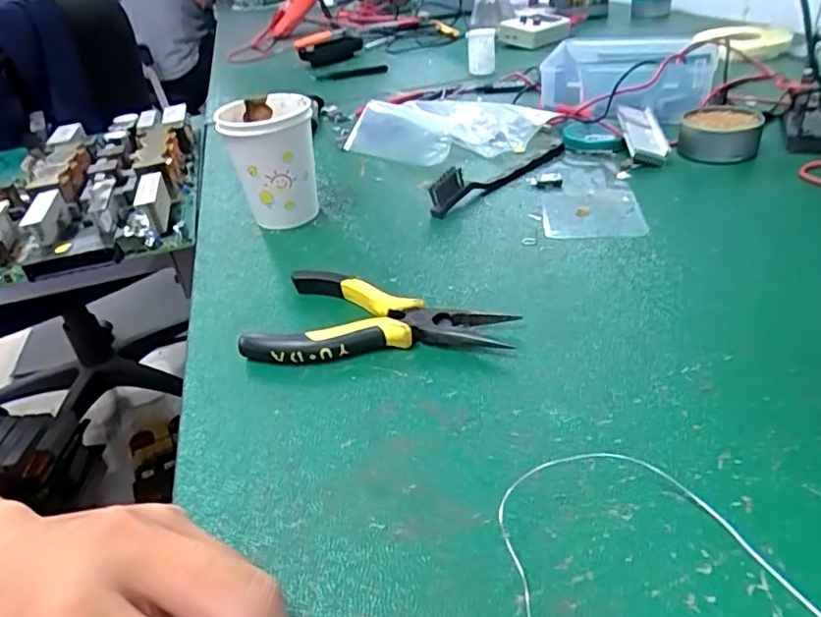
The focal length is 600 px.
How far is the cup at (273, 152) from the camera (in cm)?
48.5
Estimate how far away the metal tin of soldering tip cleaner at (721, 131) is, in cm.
52.0
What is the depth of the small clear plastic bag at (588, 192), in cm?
49.5
